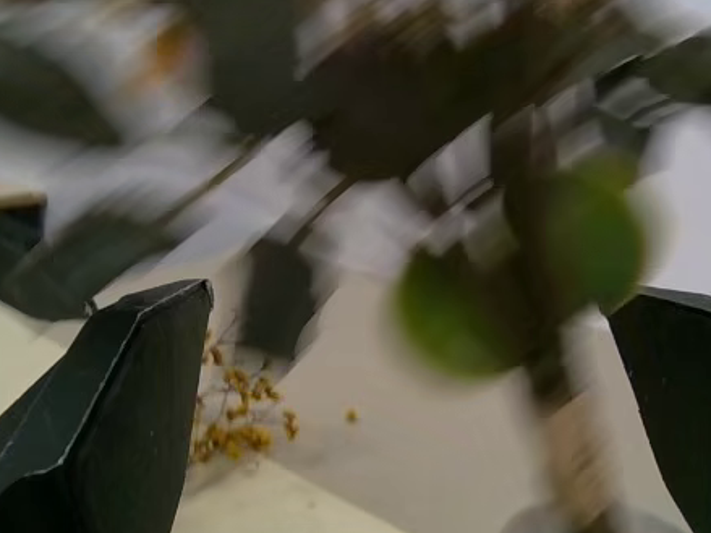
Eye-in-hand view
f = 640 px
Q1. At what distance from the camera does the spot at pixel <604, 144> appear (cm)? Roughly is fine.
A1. 10

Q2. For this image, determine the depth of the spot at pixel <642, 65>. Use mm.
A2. 103

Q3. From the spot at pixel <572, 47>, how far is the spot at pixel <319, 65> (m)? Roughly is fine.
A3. 0.04

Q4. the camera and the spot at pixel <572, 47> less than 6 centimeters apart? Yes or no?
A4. No.

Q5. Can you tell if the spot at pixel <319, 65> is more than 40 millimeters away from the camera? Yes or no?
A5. Yes.

